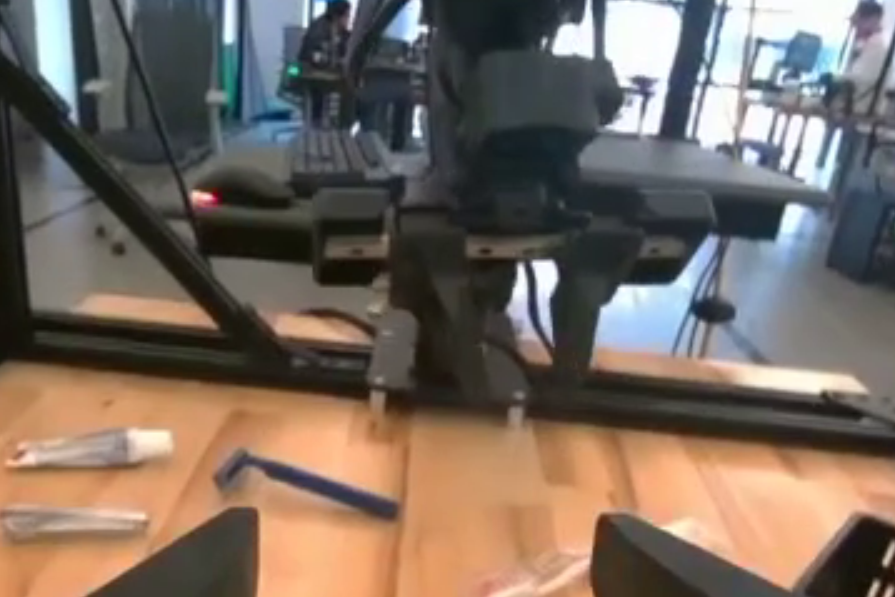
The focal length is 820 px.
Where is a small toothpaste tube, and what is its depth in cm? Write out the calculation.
Position in the image: (113, 448)
Edge pixels: (10, 456), (170, 443)
Apparent size = √((170 - 10)² + (456 - 443)²) = 161 px
Actual size ≈ 9.9 cm
Depth = focal length × actual size / apparent size = 820 × 9.9 / 161 = 50.4 cm
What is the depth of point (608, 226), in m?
0.362
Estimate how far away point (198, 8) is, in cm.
374.5
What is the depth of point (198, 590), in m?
0.080
